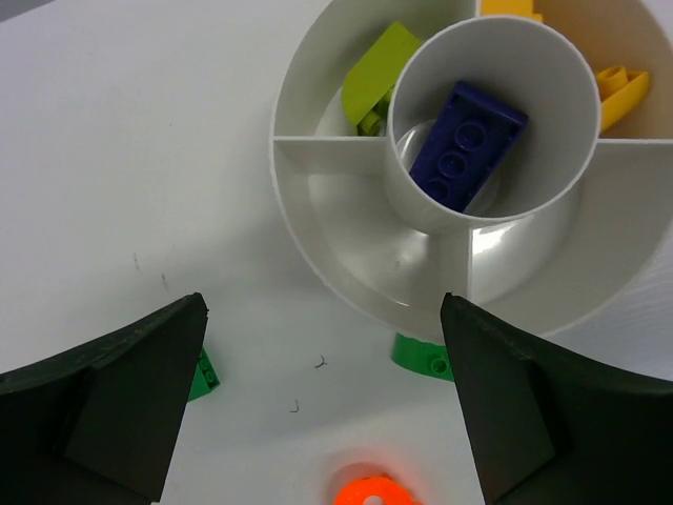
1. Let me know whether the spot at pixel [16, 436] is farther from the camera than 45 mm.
Yes
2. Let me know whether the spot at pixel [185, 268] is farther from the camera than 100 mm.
Yes
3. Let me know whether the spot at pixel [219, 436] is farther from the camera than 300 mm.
No
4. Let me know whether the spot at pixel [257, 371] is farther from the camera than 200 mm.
Yes
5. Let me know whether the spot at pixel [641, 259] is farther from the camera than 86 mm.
Yes
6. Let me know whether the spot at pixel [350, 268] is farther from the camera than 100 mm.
Yes
